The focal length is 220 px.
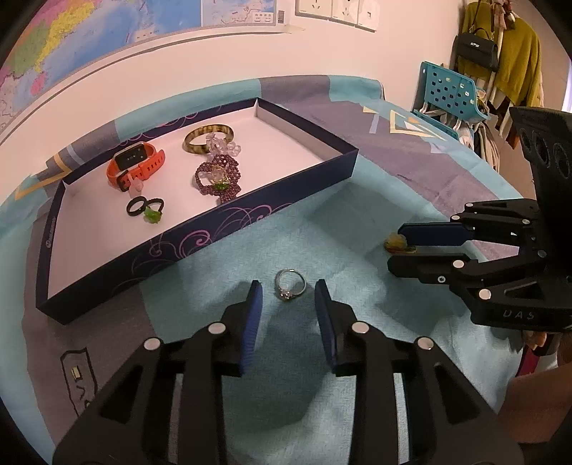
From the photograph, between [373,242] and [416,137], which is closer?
[373,242]

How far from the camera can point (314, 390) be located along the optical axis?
3.64 inches

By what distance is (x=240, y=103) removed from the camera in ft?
0.874

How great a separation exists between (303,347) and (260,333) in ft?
0.082

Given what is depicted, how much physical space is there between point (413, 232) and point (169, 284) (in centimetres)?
17.8

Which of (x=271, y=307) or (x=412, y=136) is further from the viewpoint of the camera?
(x=412, y=136)

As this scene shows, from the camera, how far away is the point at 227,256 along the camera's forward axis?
14.4cm

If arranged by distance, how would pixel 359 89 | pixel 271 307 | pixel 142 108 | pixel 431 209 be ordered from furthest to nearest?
pixel 359 89, pixel 142 108, pixel 431 209, pixel 271 307

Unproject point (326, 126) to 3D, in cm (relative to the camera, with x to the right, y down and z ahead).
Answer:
(5.6, -14.8, 28.4)

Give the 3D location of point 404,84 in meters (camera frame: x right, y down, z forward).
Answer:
(0.409, -0.509, 0.560)

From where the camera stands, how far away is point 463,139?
0.573 metres

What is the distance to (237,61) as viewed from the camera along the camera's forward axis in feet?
0.945

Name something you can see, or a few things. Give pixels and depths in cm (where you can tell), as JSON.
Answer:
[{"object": "amber bangle", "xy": [209, 128]}, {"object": "navy box", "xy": [214, 229], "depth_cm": 14.0}, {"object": "orange watch", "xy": [154, 166], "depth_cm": 19.4}, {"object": "purple bead bracelet", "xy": [228, 189]}, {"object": "blue chair", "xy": [450, 89], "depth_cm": 49.3}, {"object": "silver ring", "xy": [289, 289]}]

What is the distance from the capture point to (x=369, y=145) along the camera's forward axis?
0.849 feet

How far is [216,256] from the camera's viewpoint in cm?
14.4

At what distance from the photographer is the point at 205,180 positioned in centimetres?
19.2

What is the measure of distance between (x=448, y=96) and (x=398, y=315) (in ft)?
2.760

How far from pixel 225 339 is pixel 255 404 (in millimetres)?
52
